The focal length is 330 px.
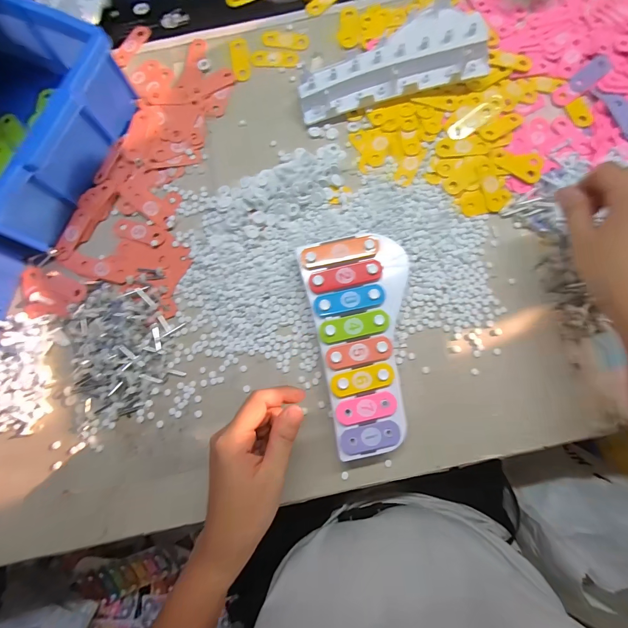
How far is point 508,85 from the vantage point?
1.388ft

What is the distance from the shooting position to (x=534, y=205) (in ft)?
1.291

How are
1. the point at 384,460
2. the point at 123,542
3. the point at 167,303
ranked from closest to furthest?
the point at 384,460
the point at 167,303
the point at 123,542

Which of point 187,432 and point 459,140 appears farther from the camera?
point 459,140

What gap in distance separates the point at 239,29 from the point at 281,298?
1.261 feet

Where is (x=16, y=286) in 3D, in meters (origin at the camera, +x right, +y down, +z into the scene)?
(-0.361, -0.034, 0.403)

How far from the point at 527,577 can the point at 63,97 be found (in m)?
0.663

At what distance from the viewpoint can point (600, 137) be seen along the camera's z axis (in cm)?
40.9

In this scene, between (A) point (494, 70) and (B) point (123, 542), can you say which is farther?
(B) point (123, 542)

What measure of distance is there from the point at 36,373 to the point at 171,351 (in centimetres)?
15.3

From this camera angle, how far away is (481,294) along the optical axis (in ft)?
1.247

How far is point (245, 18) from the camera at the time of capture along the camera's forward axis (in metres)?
0.462

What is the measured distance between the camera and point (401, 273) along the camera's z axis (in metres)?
0.358

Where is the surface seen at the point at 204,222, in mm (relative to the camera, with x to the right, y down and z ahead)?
(-134, -112, 408)

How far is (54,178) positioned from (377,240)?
361mm

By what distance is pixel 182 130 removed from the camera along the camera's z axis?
1.403 ft

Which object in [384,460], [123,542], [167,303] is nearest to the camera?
[384,460]

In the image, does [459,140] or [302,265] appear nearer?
[302,265]

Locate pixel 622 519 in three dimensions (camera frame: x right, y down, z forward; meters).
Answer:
(0.419, 0.279, 0.450)

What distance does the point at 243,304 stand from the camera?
1.266 feet

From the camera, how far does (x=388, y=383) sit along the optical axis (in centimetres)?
33.3

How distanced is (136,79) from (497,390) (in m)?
0.603

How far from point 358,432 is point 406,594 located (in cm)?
13.5
